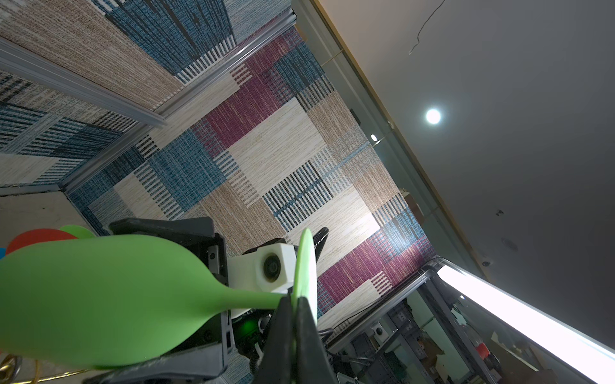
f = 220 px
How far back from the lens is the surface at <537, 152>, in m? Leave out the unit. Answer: 1.474
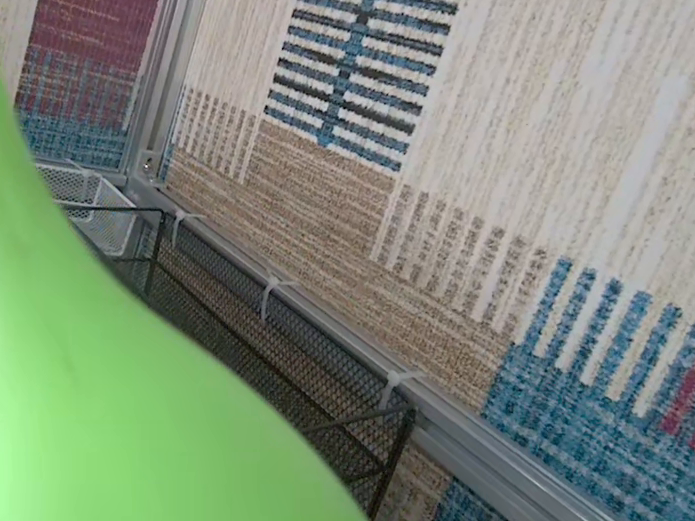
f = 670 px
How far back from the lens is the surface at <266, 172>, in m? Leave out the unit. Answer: 0.627
